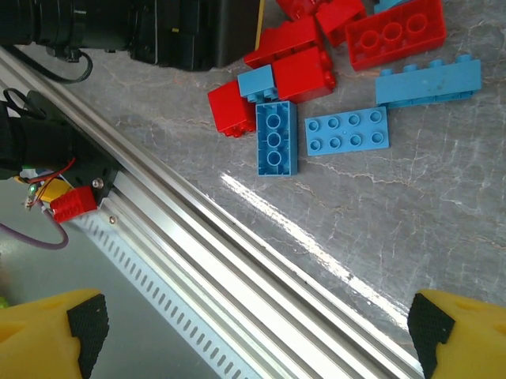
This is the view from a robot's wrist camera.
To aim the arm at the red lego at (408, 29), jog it 4.2 inches to the right and 3.1 inches up.
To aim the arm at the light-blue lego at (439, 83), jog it 4.8 inches to the right and 1.8 inches up.
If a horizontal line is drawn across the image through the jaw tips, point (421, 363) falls below it.
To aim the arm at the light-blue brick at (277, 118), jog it 0.7 inches to the right and 0.3 inches up.
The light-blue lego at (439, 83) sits 8.1 inches from the camera.
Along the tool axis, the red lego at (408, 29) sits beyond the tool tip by 6.9 inches.
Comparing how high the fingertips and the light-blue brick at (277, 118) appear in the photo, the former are lower.
